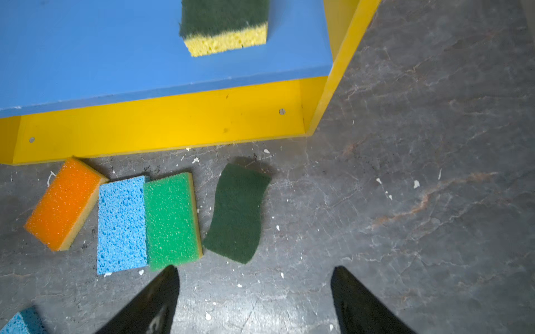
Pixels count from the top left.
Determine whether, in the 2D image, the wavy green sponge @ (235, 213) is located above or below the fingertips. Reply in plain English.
In the 2D image, the wavy green sponge @ (235, 213) is above the fingertips.
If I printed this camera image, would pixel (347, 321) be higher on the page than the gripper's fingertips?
No.
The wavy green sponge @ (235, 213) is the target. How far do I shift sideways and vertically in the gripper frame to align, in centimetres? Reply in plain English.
Shift 2.4 cm to the left and 7.5 cm down.
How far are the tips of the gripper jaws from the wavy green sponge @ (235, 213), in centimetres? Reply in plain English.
approx 15.5 cm
